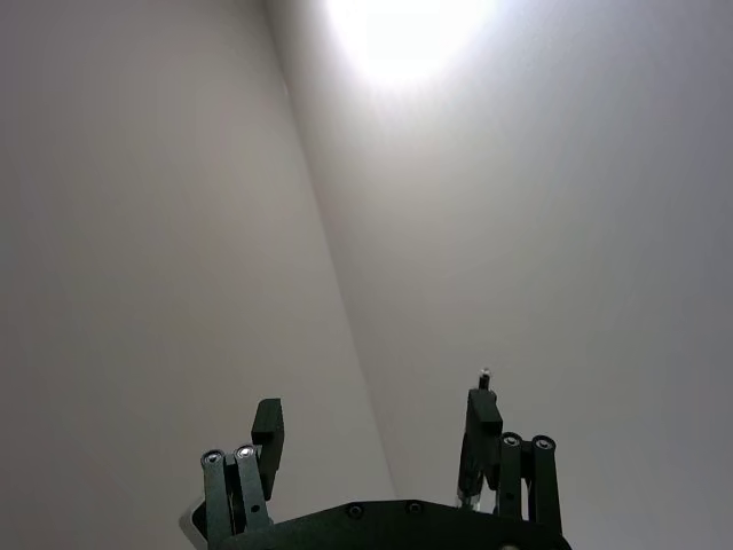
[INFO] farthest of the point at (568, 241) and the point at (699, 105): The point at (568, 241)
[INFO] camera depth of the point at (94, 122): 720 mm
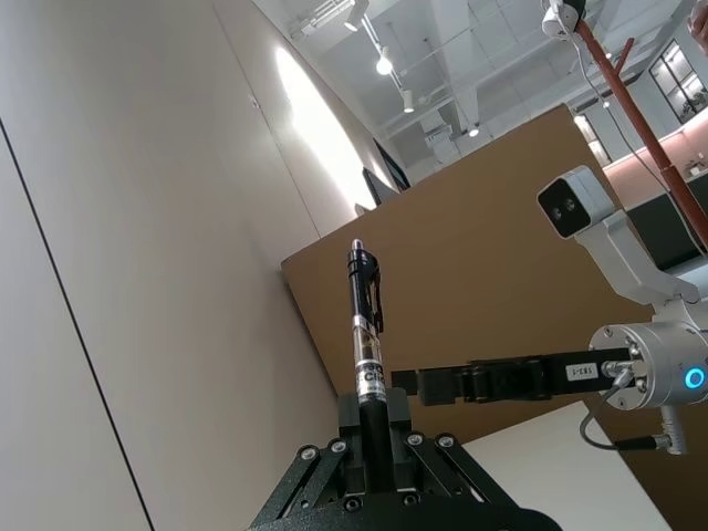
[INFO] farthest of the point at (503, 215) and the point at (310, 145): The point at (310, 145)
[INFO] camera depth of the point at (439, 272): 890 mm
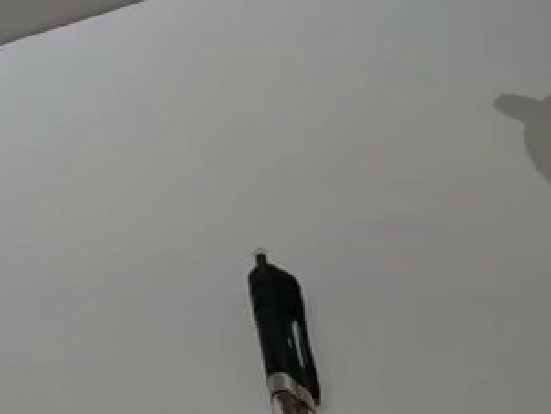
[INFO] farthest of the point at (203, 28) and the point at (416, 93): The point at (203, 28)
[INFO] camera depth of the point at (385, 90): 313 mm
